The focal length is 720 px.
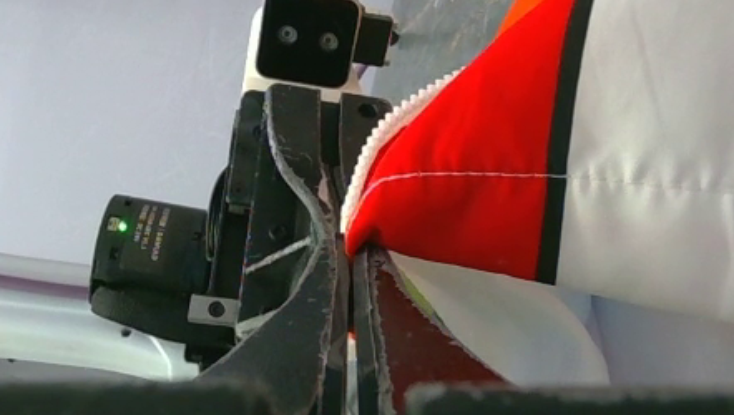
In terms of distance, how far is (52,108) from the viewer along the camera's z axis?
828 millimetres

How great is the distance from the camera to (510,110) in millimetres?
155

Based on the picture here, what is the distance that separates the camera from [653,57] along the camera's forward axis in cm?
15.4

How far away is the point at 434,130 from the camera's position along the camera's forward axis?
156mm

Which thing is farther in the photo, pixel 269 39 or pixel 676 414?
pixel 269 39

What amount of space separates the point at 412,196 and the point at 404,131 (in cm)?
1.6

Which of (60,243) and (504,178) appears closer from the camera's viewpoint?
(504,178)

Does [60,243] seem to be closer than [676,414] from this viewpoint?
No

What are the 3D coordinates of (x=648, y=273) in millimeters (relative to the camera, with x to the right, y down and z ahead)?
(62, 14, 160)

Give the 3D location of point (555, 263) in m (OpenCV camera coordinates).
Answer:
(0.042, 0.012, 0.160)

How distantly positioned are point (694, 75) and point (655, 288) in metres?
0.048

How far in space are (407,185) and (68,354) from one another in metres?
0.301

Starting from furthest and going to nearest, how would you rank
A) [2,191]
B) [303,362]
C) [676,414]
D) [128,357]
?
[2,191], [128,357], [303,362], [676,414]

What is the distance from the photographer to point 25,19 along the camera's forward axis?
2.653 ft

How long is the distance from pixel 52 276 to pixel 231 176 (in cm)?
17.6

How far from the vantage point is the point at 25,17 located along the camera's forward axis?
31.81 inches

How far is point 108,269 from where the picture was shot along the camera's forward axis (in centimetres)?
32.9

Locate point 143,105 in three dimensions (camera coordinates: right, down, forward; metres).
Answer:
(-0.266, -0.122, 0.849)

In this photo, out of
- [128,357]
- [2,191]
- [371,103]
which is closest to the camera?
[371,103]

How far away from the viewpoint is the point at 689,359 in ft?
0.817

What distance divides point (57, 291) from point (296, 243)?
20.5 cm

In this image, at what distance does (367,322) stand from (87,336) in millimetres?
328

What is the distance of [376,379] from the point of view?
0.079 metres
